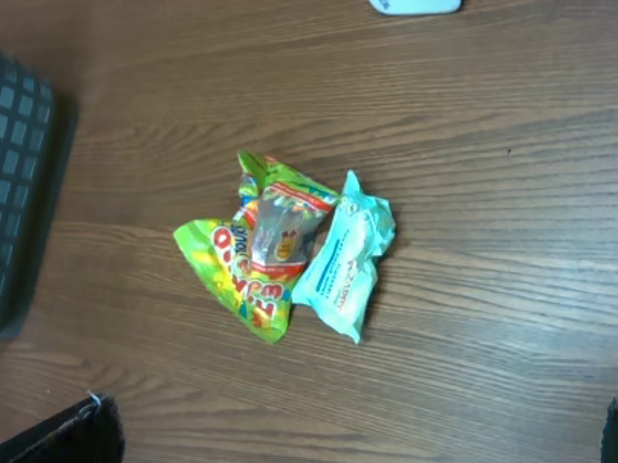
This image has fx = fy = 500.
* **forward distance from the jaw tips along the tool axis to the colorful candy bag at x=247, y=251:** 34.1 centimetres
* **the colorful candy bag at x=247, y=251 offset from gripper (L/R):** 10.7 centimetres to the left
